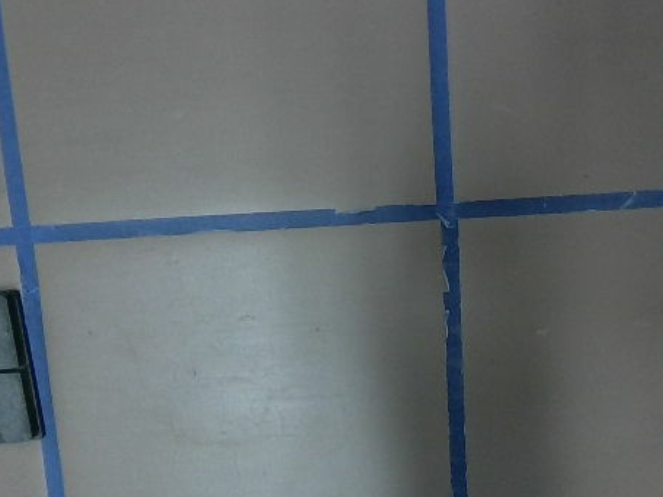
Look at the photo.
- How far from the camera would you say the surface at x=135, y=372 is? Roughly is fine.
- About 16 in.
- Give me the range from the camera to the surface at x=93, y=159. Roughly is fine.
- About 15 in.
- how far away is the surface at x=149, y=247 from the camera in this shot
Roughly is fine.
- About 15 in.
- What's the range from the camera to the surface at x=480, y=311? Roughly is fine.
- About 15 in.
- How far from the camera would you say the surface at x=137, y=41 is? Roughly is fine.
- About 15 in.
